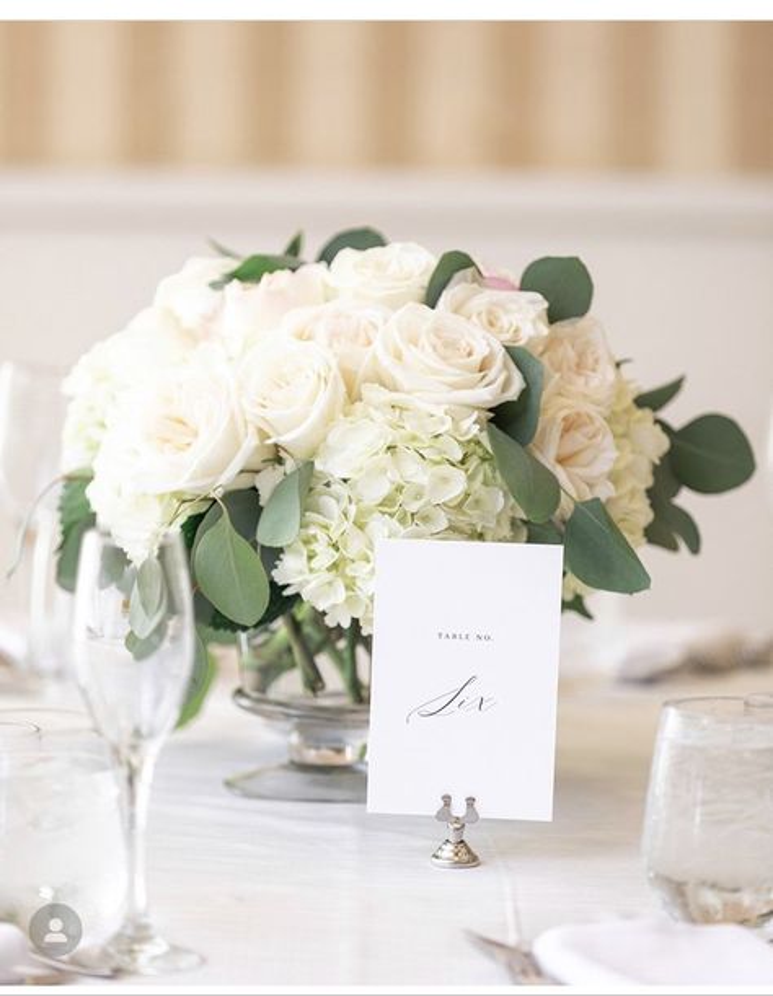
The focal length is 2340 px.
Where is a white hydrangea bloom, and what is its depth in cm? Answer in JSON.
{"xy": [392, 499], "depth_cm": 134.4}
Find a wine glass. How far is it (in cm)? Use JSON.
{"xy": [136, 703], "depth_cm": 112.8}
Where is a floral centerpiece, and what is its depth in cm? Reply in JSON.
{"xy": [367, 439], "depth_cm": 132.7}
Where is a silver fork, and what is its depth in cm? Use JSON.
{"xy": [512, 960], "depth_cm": 117.3}
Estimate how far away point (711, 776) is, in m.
1.186
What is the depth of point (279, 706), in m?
1.490
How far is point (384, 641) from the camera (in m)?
1.312
